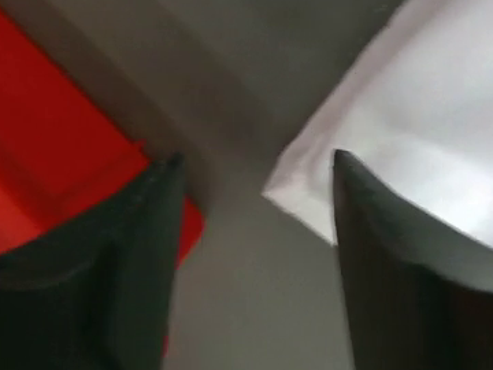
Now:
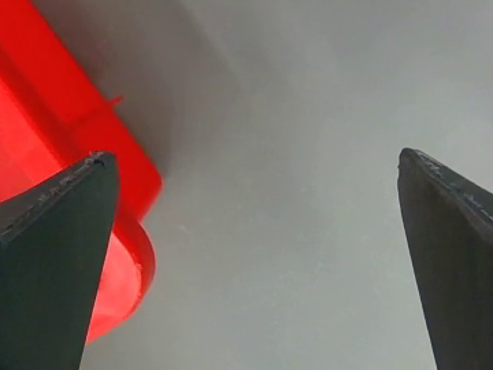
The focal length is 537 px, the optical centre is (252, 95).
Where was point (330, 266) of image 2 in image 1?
hidden
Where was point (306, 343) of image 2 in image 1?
out of view
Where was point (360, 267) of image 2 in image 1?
hidden
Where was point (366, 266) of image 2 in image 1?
hidden
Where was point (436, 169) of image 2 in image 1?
on the gripper
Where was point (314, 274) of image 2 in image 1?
out of view
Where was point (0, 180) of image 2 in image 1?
hidden
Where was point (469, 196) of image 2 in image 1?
on the gripper
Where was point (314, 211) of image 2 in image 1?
hidden
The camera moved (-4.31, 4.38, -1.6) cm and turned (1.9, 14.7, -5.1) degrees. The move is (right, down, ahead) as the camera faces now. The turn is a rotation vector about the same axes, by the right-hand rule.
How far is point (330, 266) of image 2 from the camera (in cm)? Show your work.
Match in image 1: hidden, so can't triangulate
Depth by eye ≈ 23.4 cm
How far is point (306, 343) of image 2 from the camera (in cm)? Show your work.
Match in image 1: out of view, so can't triangulate
Depth by eye ≈ 24.5 cm
